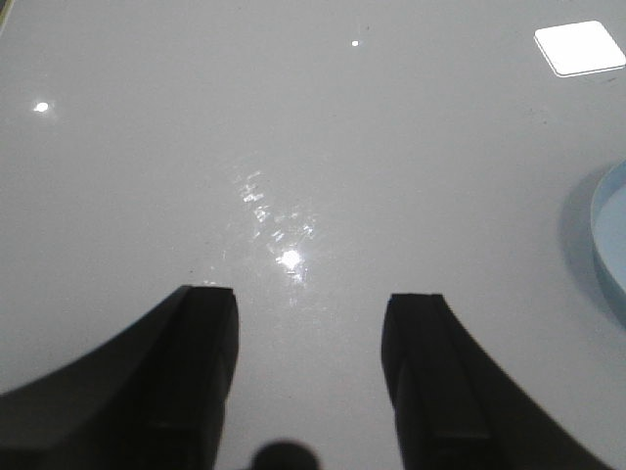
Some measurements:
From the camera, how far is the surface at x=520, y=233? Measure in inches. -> 15.3
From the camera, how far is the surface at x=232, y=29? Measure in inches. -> 23.5
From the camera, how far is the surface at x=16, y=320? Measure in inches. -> 15.7
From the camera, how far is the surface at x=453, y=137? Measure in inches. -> 18.0
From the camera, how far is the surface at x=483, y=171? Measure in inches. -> 16.9
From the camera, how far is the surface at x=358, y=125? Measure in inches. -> 18.9
